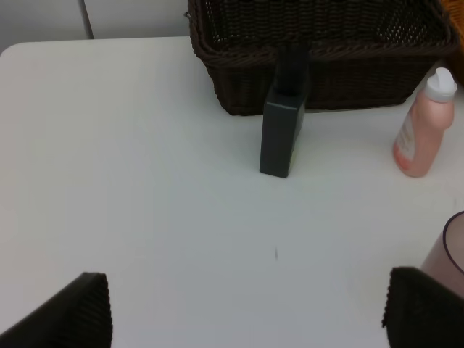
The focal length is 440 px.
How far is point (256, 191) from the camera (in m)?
0.47
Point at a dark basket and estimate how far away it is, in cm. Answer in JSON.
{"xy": [374, 47], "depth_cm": 47.4}
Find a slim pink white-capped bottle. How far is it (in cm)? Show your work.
Pixel: (431, 115)
Edge pixels: (408, 113), (444, 130)
Apparent size = sqrt((444 - 408)^2 + (130 - 113)^2) = 40 px
Physical size: about 4.2 cm
Distance from the camera = focal length * physical size / apparent size = 440 * 4.2 / 40 = 46.2 cm
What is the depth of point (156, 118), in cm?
54.5
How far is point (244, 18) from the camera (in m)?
0.62
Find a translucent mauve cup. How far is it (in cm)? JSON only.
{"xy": [444, 264], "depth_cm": 32.9}
